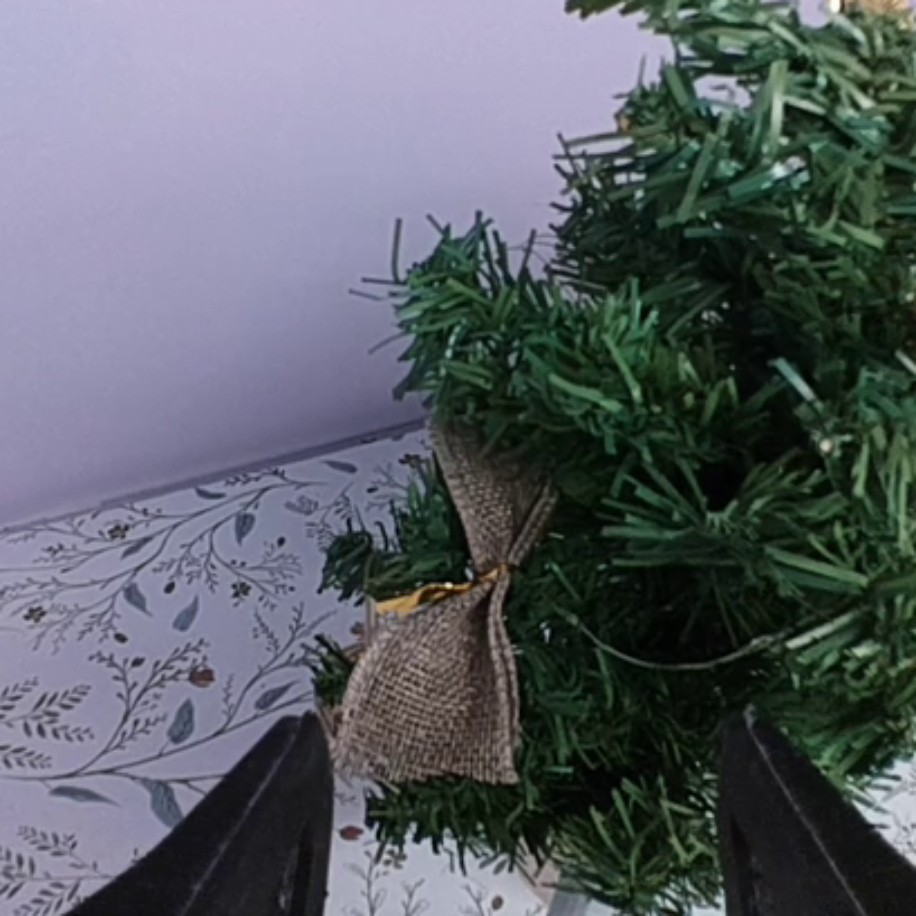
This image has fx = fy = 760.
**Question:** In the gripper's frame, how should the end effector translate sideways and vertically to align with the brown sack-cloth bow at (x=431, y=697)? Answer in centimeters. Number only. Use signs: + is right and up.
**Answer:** -2.0, -4.2

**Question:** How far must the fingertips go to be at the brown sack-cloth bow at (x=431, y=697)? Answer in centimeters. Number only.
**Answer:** 6.5

